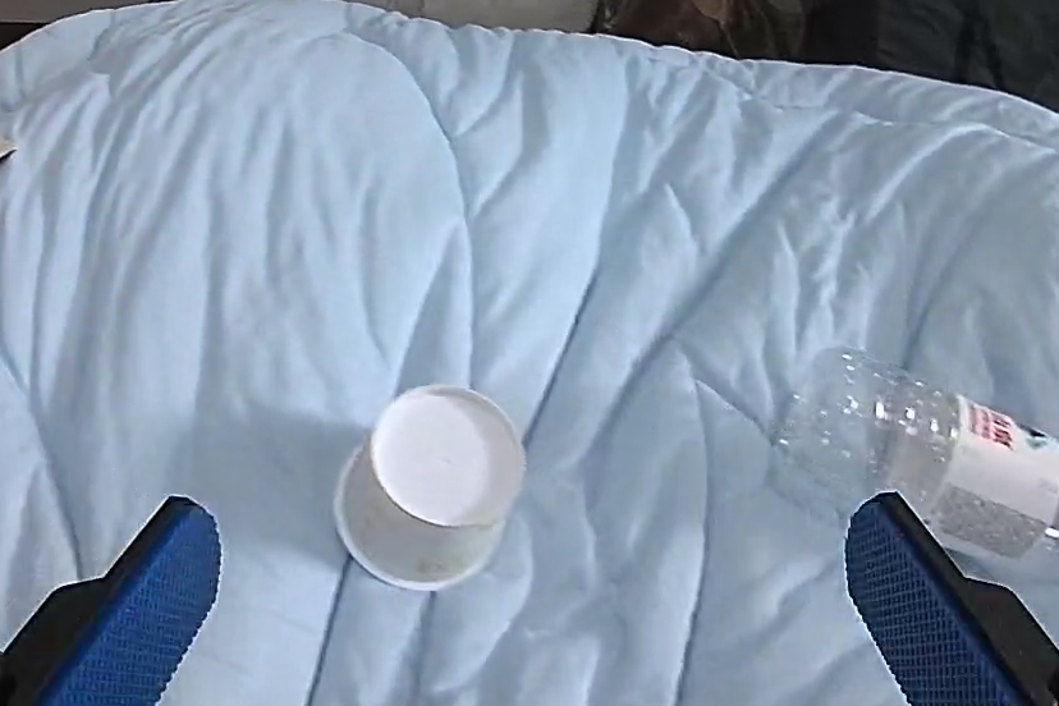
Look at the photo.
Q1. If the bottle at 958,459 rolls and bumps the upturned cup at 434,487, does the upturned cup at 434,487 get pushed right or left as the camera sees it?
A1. Left.

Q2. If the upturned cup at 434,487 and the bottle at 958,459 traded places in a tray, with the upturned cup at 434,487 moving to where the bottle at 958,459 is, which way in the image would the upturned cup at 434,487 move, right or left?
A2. Right.

